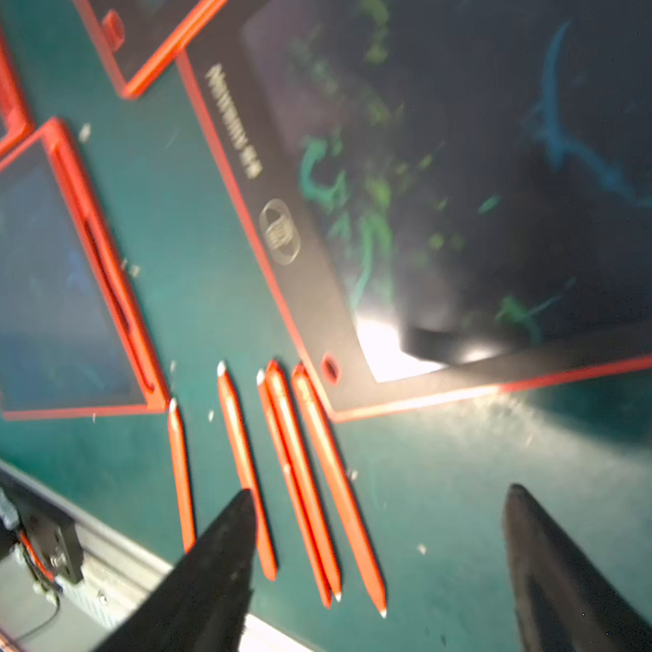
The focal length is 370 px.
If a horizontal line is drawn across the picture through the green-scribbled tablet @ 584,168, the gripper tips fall below it.
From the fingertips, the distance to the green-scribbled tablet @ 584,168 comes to 0.099 metres.
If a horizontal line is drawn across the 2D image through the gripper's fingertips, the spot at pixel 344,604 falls below it.
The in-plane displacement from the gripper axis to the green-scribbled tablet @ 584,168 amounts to 0.053 metres to the right and 0.075 metres up.
